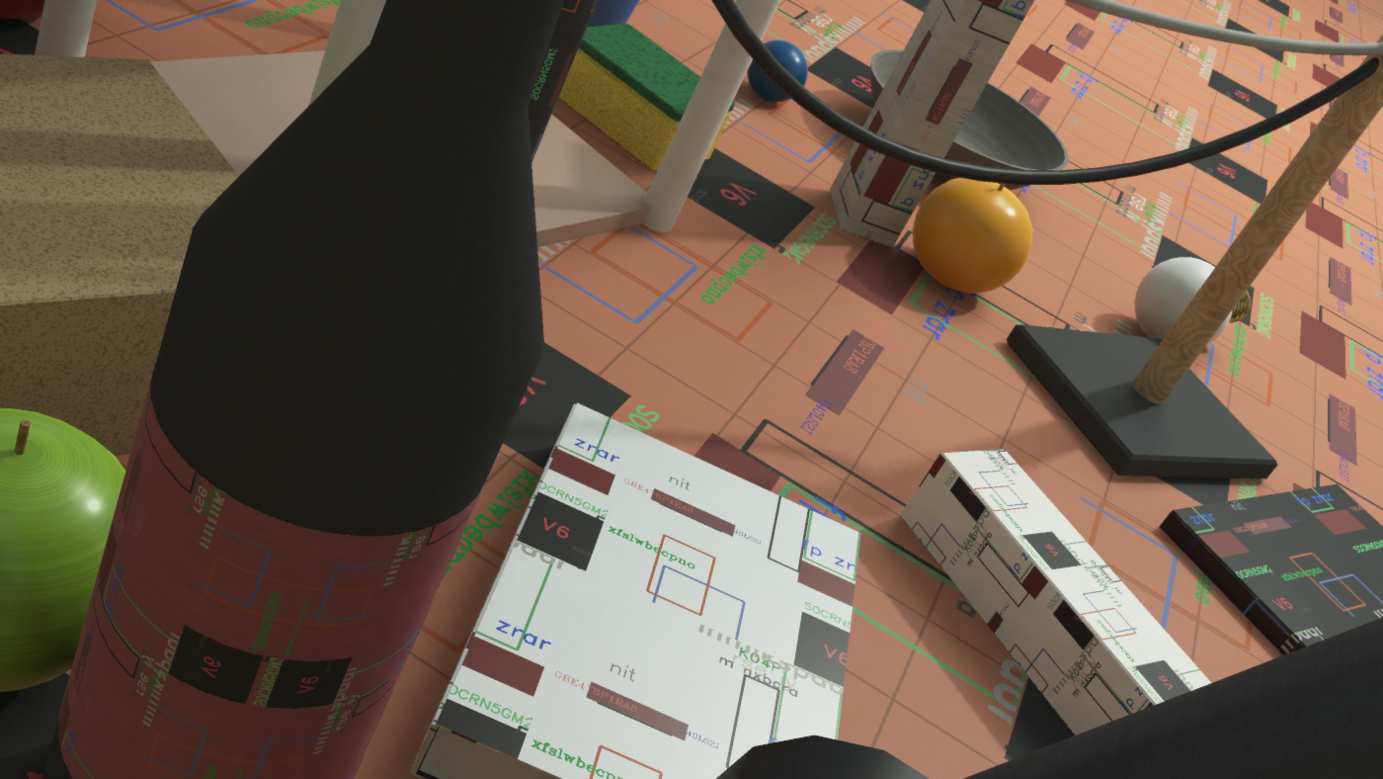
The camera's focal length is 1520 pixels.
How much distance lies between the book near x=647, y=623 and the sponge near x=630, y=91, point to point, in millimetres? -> 412 mm.
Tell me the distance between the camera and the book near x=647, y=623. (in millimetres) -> 521 mm.
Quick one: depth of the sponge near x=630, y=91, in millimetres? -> 851 mm.
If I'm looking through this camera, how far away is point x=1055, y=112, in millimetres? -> 1257 mm.
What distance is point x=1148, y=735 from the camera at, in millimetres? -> 278 mm.
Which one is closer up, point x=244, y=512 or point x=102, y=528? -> Point x=244, y=512.
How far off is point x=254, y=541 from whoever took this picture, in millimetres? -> 310 mm.
